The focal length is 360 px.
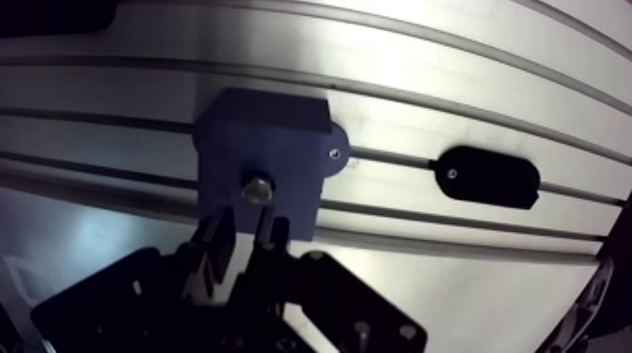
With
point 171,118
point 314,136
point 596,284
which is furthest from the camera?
point 596,284

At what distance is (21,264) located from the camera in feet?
1.084

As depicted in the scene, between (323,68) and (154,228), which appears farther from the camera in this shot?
(154,228)

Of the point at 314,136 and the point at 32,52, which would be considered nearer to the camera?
the point at 314,136

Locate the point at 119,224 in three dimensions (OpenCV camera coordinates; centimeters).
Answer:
(-17.7, 3.5, 29.6)

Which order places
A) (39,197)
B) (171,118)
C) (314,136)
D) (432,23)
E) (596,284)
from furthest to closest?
(596,284), (39,197), (171,118), (432,23), (314,136)

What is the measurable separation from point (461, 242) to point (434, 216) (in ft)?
0.142

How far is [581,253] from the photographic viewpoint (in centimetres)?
33.2

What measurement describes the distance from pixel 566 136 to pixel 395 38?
0.622 feet

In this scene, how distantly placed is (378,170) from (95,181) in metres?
0.252

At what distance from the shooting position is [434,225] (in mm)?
308

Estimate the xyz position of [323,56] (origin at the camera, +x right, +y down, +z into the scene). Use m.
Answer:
(0.008, -0.090, 0.240)

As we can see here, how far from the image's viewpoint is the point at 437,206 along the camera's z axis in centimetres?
29.8

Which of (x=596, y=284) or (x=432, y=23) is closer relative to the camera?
(x=432, y=23)

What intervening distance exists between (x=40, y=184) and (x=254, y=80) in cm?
24.6

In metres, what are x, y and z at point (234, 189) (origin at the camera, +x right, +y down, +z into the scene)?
(-0.046, 0.002, 0.211)

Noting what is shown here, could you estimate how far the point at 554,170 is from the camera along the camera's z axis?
280mm

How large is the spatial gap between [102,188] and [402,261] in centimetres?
28.2

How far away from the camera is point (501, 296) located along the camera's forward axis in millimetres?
341

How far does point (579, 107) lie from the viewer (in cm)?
25.0

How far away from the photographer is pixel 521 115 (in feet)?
0.841

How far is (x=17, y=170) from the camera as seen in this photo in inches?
11.13

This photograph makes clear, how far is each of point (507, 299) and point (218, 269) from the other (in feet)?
1.103
